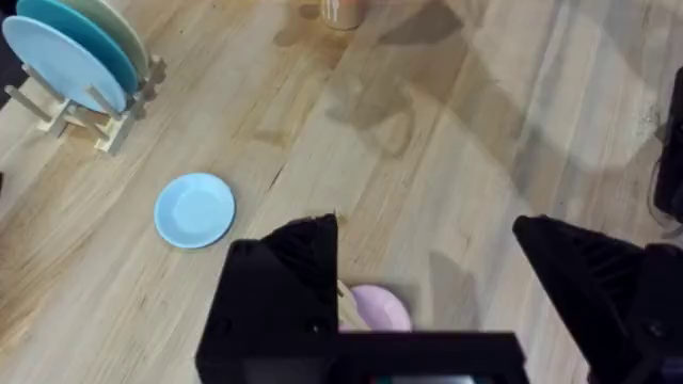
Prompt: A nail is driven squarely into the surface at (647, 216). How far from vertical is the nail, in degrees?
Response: 0

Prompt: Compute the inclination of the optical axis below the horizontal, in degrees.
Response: 70

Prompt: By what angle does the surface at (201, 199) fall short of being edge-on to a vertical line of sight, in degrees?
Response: 88

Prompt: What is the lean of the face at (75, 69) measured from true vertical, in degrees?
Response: 13

